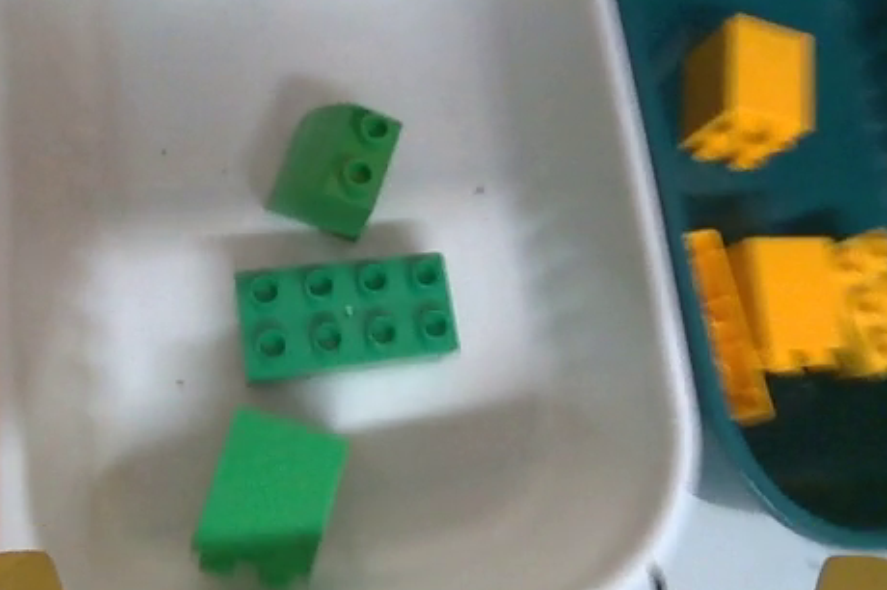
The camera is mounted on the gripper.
At what distance from the camera does the containers appear, in centimeters? Answer in JSON.
Answer: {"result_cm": 27.2}
At what distance from the camera does the legos appear, in centimeters? Answer in JSON.
Answer: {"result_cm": 22.3}
I'm curious how long one of the legos is. Answer in centimeters. Answer in JSON.
Answer: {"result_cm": 6.3}
What would you say the width of one of the legos is, in centimeters? Answer in JSON.
Answer: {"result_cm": 3.1}
